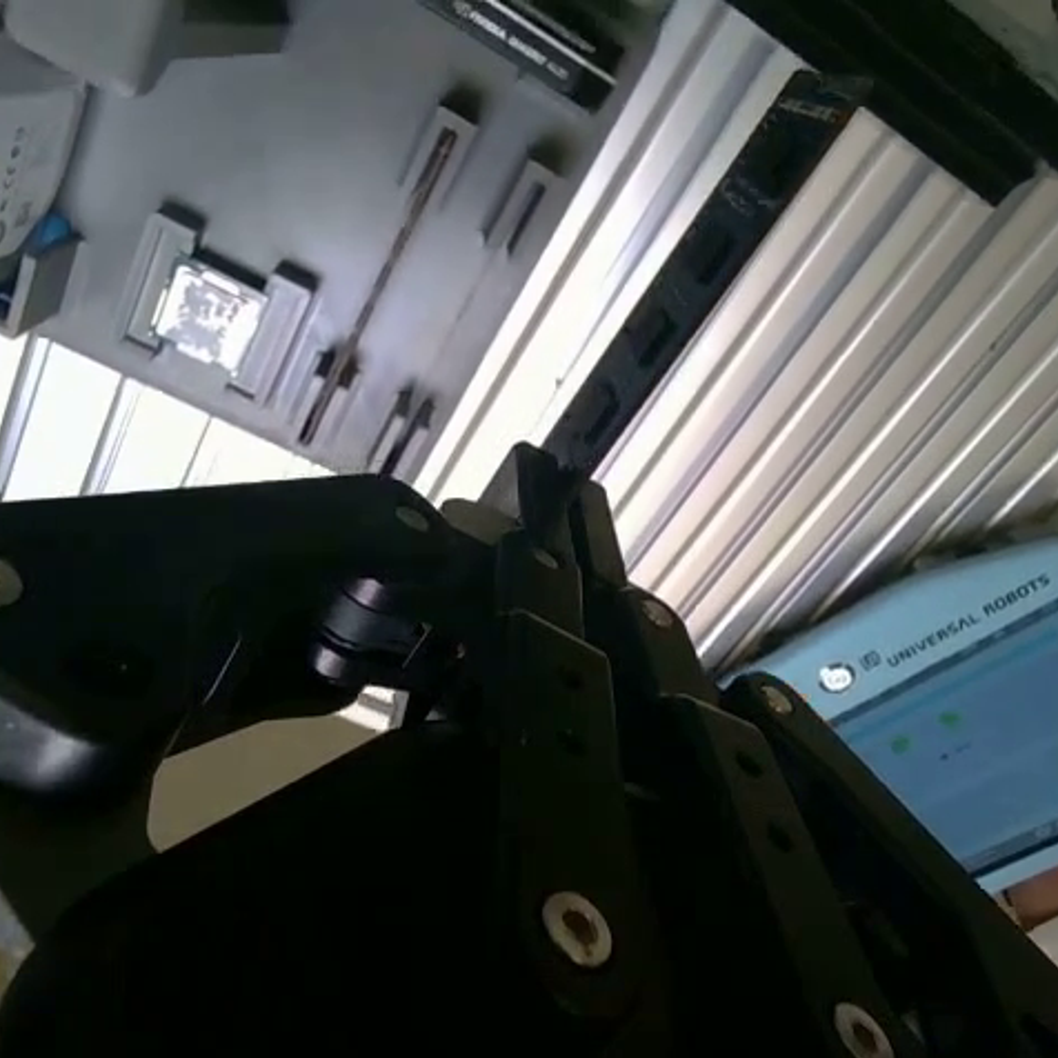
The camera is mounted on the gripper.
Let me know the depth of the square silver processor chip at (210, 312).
34 cm
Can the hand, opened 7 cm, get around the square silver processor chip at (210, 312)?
yes
